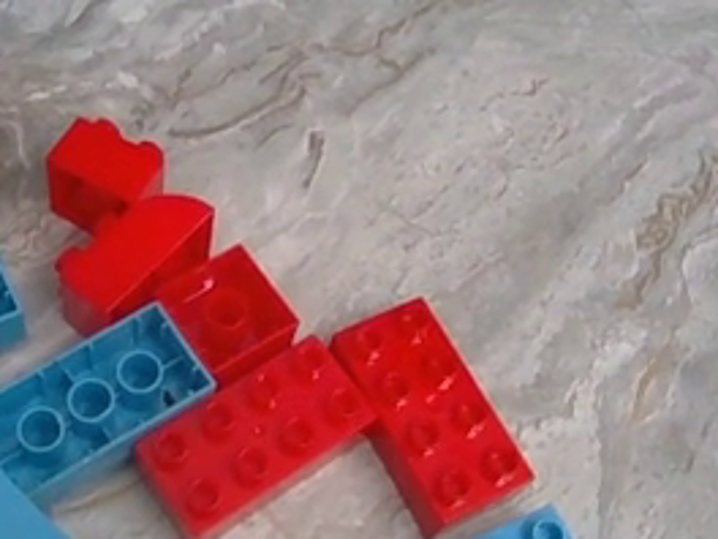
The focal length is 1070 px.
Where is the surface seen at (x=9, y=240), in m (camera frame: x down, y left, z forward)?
(-0.009, 0.112, 0.333)

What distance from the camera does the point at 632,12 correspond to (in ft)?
1.410

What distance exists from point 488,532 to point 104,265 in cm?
13.1

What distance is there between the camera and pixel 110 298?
0.300 m

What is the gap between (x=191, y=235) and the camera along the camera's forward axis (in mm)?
312

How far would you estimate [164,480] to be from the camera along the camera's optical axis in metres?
0.289

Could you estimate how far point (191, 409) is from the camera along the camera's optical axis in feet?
0.980

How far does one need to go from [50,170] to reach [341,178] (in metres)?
0.100

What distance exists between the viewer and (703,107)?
1.354 feet

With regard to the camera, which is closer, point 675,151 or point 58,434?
point 58,434

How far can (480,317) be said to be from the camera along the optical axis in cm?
35.2

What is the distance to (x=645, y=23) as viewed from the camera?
42.8 cm

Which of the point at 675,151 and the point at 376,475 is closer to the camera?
the point at 376,475

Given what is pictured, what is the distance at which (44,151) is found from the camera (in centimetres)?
35.1

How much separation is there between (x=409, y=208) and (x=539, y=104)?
0.070 meters

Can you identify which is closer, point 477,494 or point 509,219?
point 477,494

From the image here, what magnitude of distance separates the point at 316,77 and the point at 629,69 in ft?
0.391

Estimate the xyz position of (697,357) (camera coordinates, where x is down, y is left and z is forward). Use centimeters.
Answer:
(2.9, -10.8, 36.0)

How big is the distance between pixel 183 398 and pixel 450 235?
0.116m

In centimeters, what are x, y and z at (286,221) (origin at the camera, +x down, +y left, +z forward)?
(-1.6, 2.4, 35.6)

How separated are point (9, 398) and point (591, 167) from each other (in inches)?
8.56
